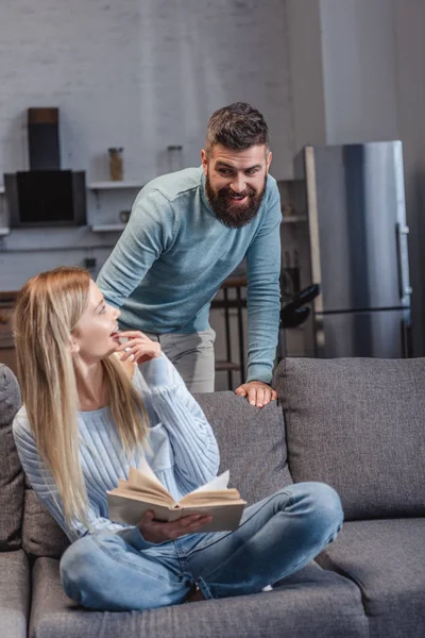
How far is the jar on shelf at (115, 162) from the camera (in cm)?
821.9
